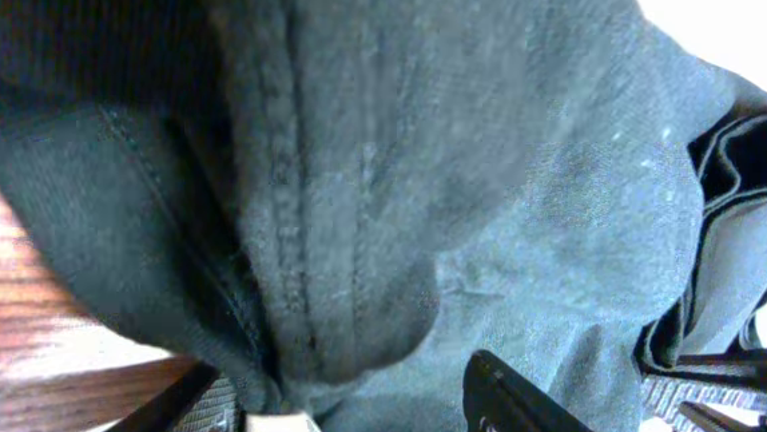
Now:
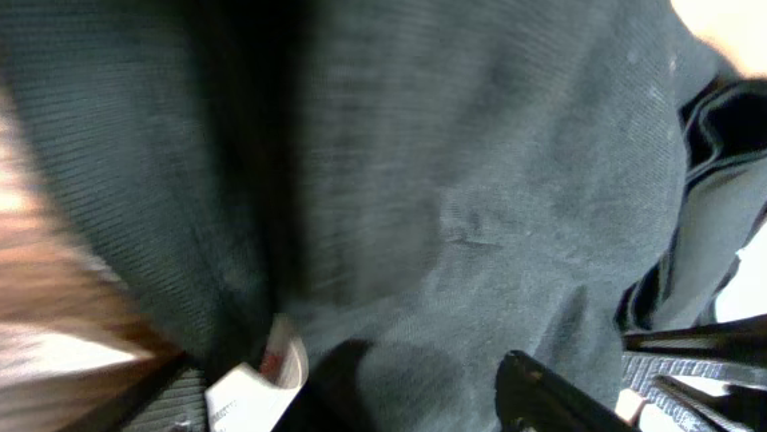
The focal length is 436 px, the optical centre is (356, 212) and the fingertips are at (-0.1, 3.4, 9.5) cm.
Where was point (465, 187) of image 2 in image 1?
[458, 247]
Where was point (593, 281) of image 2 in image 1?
[606, 322]
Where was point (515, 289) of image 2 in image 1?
[520, 337]
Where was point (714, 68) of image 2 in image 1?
[734, 92]
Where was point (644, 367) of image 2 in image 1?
[670, 392]
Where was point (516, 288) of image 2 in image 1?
[521, 335]
